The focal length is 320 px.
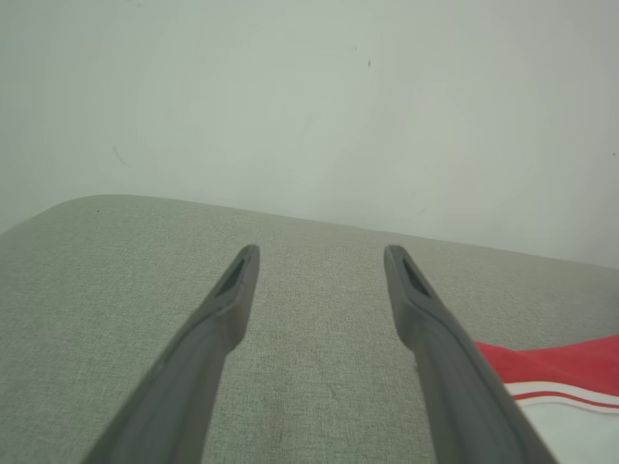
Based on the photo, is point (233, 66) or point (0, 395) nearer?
point (0, 395)

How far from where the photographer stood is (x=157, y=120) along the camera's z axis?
0.526 m

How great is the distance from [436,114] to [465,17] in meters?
0.153

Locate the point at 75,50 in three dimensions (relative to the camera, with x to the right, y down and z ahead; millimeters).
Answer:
(-364, -282, 470)

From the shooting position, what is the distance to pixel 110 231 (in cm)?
36.0

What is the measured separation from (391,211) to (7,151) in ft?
2.319

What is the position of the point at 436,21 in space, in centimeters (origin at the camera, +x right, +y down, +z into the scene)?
(20.2, -33.5, 47.7)

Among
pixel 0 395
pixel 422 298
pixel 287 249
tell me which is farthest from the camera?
pixel 287 249

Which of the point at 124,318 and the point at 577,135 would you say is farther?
the point at 577,135

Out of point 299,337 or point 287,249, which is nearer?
point 299,337

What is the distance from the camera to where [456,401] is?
0.062 meters

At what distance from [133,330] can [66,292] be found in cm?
7.9

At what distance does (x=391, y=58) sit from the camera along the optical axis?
499 millimetres

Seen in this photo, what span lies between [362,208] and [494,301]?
0.319 metres

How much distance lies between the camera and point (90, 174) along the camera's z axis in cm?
56.3

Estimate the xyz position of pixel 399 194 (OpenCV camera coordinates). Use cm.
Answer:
(17.6, -7.4, 61.4)

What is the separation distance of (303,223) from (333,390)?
0.265 meters

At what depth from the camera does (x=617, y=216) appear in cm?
66.4

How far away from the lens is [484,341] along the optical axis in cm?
28.5

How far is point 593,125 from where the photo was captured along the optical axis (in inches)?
22.37

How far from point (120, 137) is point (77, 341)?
1.390 feet

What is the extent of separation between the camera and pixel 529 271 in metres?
0.450

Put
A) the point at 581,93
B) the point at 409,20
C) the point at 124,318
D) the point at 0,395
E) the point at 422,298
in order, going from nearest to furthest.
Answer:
the point at 422,298 → the point at 0,395 → the point at 124,318 → the point at 409,20 → the point at 581,93
